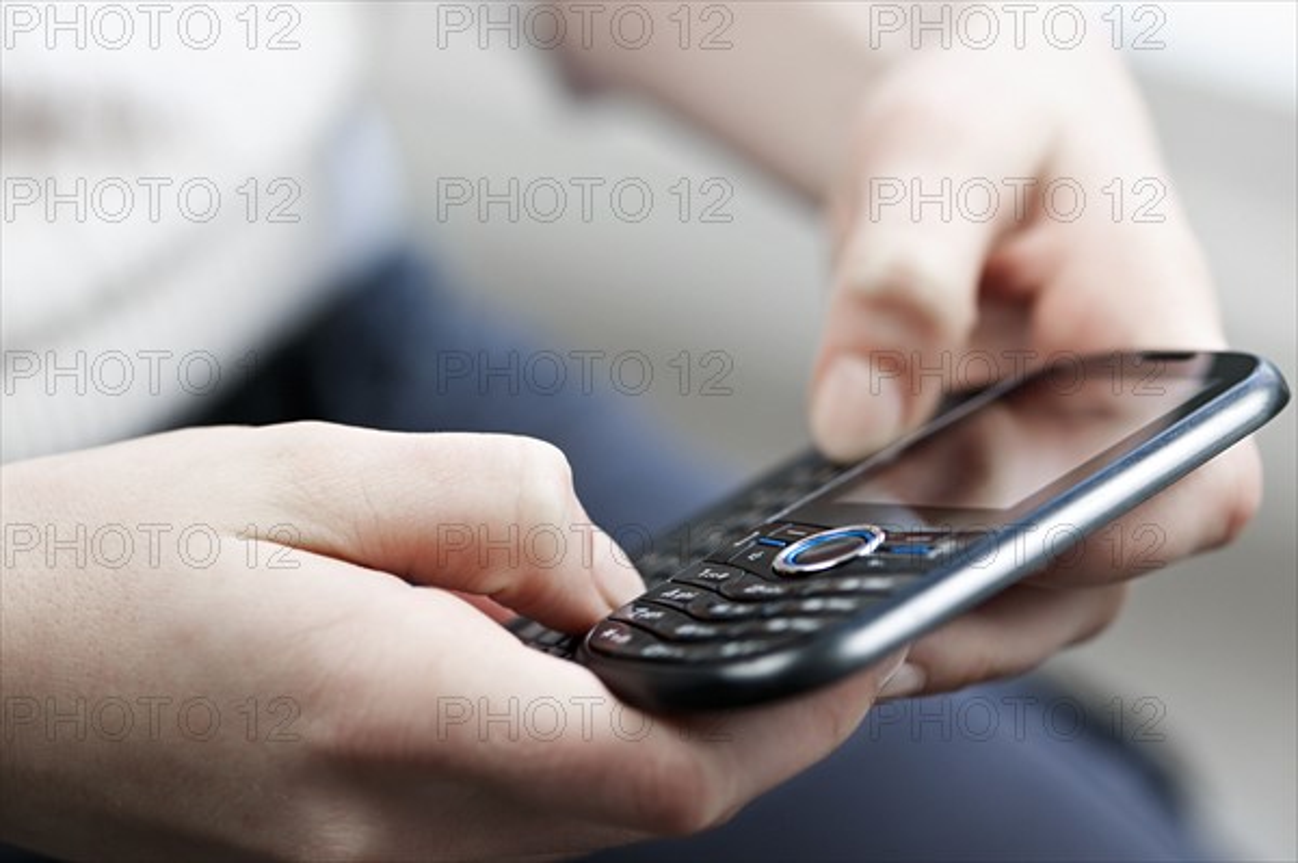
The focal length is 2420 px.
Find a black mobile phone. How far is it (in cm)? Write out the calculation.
Pixel: (911, 528)
Edges: (593, 671), (1268, 366)
Apparent size = sqrt((1268 - 593)^2 + (671 - 366)^2) = 741 px
True size ≈ 9.3 cm
Depth = focal length * true size / apparent size = 2420 * 9.3 / 741 = 30.4 cm
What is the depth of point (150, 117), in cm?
41.0
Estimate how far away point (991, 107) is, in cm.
39.8
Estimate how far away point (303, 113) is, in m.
0.435
